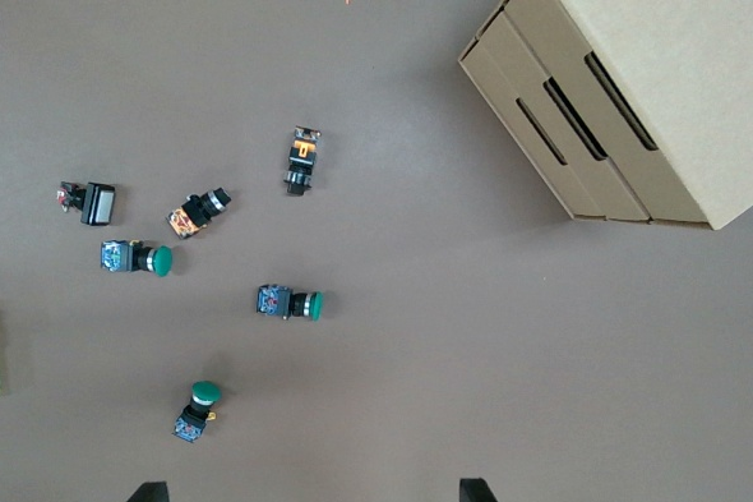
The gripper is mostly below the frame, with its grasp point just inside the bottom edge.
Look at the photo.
Operator: How much up-down offset separates the cardboard box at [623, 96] from the TCP's approach line in the tool frame?
a: up by 7.5 in
b: down by 7.5 in
Robot: a
Operator: What lateral offset separates the cardboard box from the gripper's fingertips?
a: left by 8.5 in
b: right by 8.5 in
Robot: b
